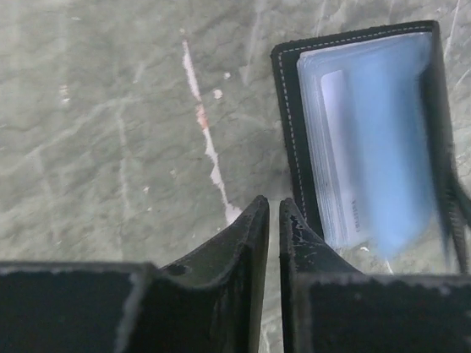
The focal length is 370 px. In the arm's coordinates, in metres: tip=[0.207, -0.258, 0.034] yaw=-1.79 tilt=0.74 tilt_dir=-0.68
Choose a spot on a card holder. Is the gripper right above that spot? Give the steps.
Card holder: pixel (356, 78)
Where the gripper would land: (253, 182)
Error right in the image: about 0.045 m
Error up in the image: about 0.050 m
Image right, in the arm's axes = (cos(yaw), sin(yaw)) = (cos(-1.79), sin(-1.79)) = (-0.217, -0.976)
Image up, in the arm's axes = (-sin(yaw), cos(yaw)) = (0.976, -0.217)
Move = error right * image right + error up * image up = 0.045 * (-0.217, -0.976) + 0.050 * (0.976, -0.217) = (0.039, -0.055) m
Target = tip + move = (0.207, -0.258) + (0.039, -0.055) = (0.246, -0.313) m
Length of the move = sqrt(0.039^2 + (-0.055)^2) = 0.067 m
Lined up (within 0.02 m)? 0.067 >= 0.02, so no
